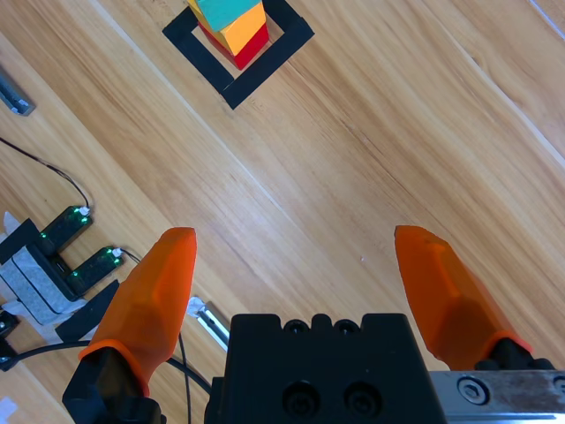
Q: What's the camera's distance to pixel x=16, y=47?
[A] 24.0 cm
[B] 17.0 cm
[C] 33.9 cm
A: C
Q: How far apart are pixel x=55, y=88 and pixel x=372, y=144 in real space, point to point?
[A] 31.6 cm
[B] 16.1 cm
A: A
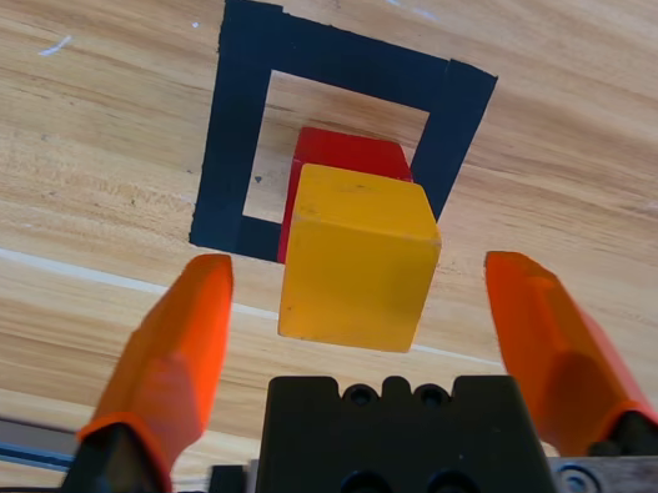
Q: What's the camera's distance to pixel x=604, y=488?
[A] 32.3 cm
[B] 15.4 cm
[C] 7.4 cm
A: C
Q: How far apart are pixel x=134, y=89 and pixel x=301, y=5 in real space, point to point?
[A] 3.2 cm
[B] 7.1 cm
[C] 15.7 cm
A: B
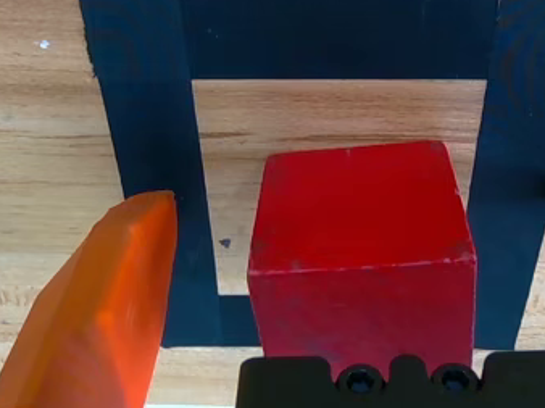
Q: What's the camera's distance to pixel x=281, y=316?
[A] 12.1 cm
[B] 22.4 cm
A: A
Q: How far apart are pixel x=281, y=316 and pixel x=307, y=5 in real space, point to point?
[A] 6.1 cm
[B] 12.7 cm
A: A
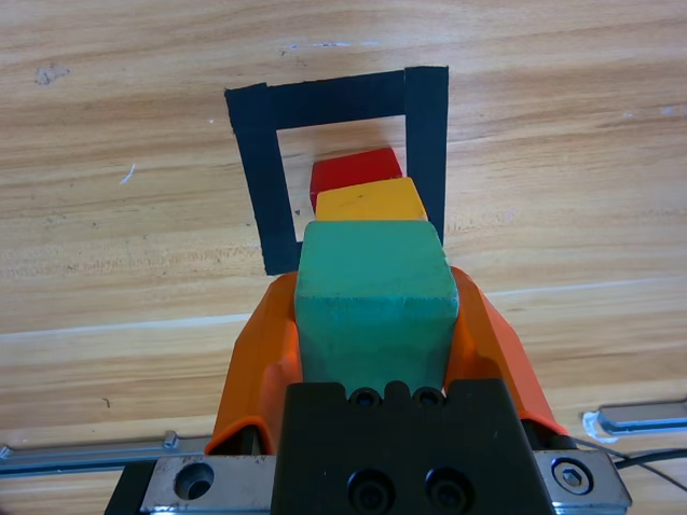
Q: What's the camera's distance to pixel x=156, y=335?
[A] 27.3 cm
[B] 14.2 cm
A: A
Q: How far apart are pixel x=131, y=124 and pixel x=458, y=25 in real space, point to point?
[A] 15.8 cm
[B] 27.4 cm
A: A
